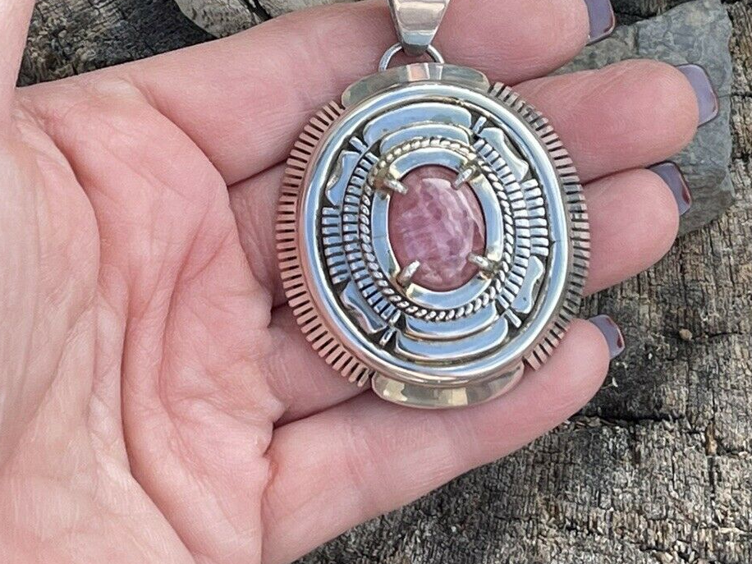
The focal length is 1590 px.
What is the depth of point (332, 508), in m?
0.260
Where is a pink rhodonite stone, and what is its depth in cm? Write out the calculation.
Pixel: (436, 228)
Endpoints: (423, 165), (449, 291)
Size in pixels = √((449 − 423)² + (291 − 165)²) = 129 px
Actual size ≈ 2.1 cm
Depth = focal length × actual size ÷ size in pixels = 1590 × 2.1 ÷ 129 = 25.9 cm
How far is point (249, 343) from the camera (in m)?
0.266
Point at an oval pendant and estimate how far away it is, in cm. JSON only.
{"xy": [431, 220], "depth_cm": 26.4}
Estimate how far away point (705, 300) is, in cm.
28.7
